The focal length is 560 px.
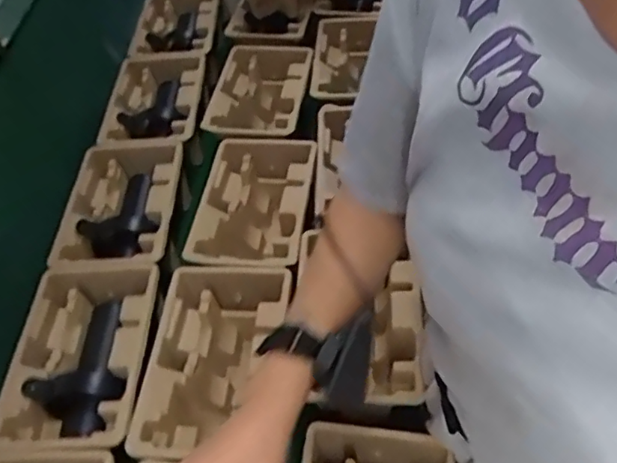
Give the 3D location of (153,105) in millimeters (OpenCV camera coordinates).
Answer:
(-253, -207, 936)

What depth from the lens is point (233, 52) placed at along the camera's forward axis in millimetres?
951

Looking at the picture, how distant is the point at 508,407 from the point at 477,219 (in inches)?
4.06

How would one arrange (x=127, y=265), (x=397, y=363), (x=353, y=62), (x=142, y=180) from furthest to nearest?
1. (x=353, y=62)
2. (x=142, y=180)
3. (x=127, y=265)
4. (x=397, y=363)

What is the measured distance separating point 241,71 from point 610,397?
32.20 inches

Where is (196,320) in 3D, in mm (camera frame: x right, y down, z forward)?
(-136, 108, 684)

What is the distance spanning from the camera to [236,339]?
69.0 cm

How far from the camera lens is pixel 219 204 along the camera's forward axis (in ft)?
2.549

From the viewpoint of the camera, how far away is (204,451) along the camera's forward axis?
16.58 inches

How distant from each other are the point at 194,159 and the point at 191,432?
42.7 centimetres

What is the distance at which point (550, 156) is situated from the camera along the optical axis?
0.222 m

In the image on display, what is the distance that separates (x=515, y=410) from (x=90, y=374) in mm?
492

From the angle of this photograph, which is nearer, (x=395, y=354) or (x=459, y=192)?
(x=459, y=192)

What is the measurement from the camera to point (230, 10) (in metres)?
1.049

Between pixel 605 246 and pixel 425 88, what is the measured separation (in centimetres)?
12.6

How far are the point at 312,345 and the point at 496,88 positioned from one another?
26.8 cm

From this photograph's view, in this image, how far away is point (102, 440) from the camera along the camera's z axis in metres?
0.564

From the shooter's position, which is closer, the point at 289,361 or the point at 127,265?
the point at 289,361

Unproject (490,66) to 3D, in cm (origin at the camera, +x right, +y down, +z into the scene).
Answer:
(8.0, -7.2, 24.4)

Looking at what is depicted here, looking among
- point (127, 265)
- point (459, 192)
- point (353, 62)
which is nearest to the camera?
point (459, 192)

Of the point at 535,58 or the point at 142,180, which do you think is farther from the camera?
the point at 142,180

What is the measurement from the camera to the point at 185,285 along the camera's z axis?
2.192ft

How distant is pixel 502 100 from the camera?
0.236m
